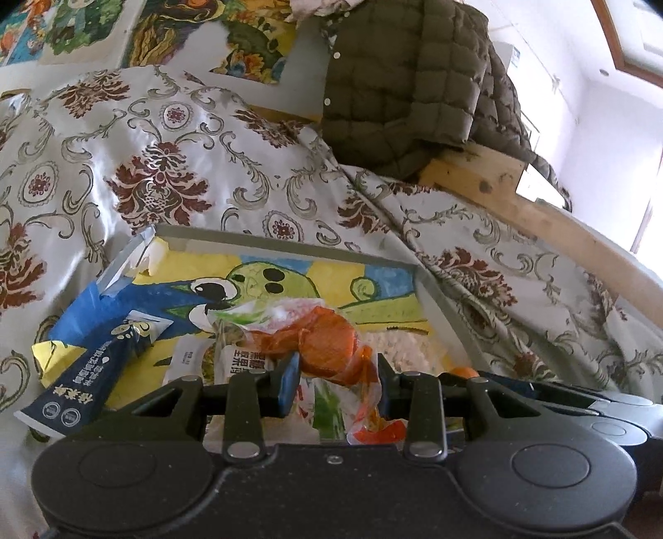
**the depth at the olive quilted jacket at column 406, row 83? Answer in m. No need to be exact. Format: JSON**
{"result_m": 0.59}

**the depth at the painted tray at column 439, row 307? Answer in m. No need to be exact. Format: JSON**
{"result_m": 0.34}

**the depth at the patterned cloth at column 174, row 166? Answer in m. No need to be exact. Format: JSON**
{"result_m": 0.40}

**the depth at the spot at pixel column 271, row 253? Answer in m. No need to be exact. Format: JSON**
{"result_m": 0.37}

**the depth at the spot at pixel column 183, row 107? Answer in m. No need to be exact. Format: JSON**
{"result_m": 0.45}

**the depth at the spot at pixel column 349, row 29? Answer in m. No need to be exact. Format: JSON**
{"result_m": 0.60}

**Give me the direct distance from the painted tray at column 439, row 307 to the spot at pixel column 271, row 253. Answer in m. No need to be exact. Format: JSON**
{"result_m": 0.21}

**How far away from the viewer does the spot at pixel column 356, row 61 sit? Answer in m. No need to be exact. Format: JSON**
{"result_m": 0.62}

